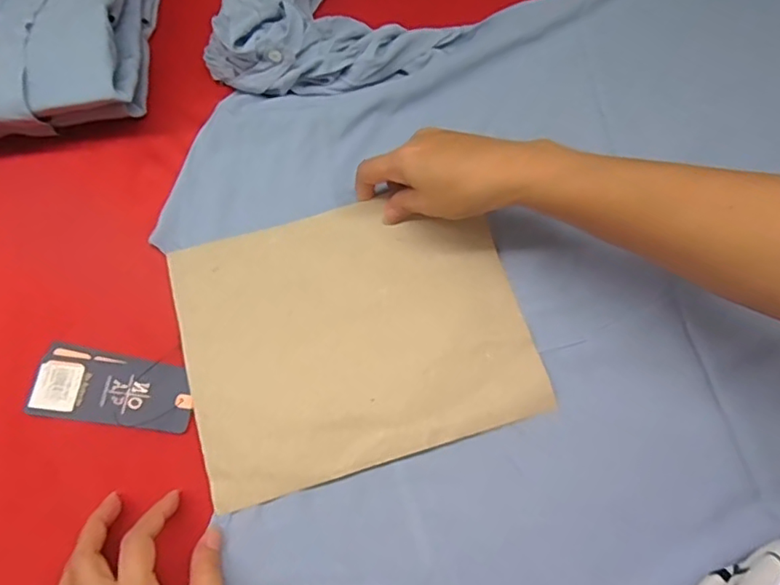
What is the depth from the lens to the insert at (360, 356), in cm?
41.5
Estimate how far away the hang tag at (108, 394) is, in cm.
40.5
